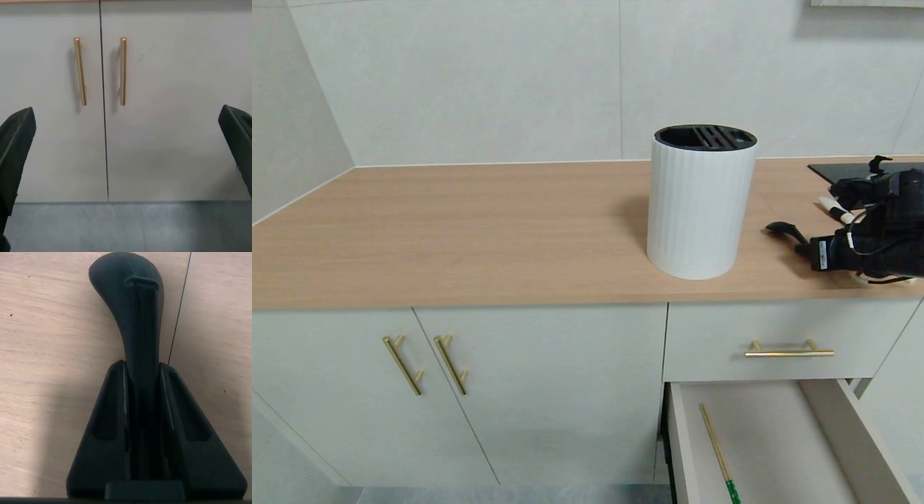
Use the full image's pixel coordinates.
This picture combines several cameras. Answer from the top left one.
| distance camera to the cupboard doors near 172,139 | 67.4 cm. |
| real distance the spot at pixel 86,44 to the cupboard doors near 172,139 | 34.5 cm. |
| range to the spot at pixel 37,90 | 52.5 cm. |
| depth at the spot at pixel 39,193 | 82.5 cm. |
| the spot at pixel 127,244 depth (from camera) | 91.6 cm. |
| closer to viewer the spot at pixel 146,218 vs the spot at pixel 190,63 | The spot at pixel 190,63. |
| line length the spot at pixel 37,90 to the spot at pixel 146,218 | 68.9 cm. |
